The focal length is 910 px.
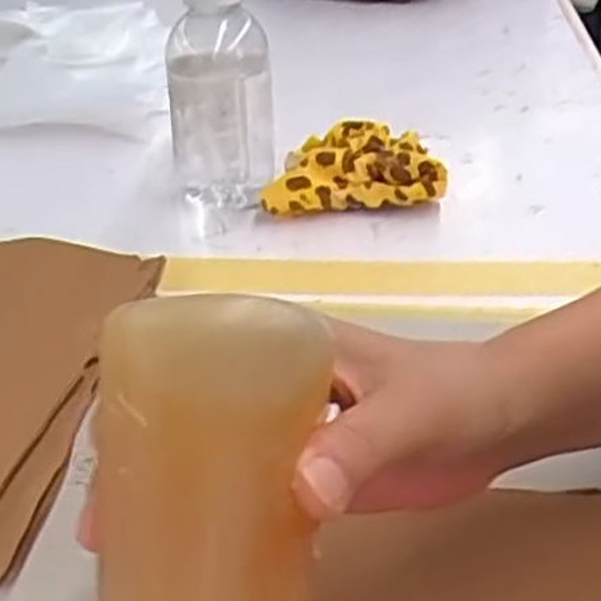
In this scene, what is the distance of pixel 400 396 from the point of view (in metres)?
0.270

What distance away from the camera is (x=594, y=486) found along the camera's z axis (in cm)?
38.7

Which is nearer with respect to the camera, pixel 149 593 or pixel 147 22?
pixel 149 593

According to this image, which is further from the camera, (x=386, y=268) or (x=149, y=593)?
(x=386, y=268)

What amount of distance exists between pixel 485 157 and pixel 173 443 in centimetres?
51.6

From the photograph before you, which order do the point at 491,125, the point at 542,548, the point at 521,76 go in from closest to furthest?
the point at 542,548 → the point at 491,125 → the point at 521,76

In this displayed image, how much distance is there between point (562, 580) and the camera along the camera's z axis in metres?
0.338

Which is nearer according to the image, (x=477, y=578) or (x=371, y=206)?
(x=477, y=578)

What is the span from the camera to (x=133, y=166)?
2.278 ft

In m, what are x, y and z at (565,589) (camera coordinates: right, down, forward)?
(0.093, 0.101, 0.335)

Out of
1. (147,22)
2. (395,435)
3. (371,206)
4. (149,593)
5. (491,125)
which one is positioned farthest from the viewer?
(147,22)

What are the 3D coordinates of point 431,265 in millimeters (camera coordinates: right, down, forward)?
(78, -21, 547)

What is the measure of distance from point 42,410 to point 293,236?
0.228 metres

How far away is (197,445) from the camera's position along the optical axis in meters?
0.227

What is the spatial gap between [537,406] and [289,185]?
1.034 feet

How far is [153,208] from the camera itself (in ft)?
2.117

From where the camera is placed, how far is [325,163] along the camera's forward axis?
0.601 meters

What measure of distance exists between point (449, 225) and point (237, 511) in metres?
0.394

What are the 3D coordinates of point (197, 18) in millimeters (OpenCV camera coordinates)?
(-66, -181, 571)

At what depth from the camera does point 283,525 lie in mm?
231

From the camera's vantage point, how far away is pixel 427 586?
33.0 centimetres

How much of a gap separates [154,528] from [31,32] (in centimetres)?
82.3

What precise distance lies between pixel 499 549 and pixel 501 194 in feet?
1.113
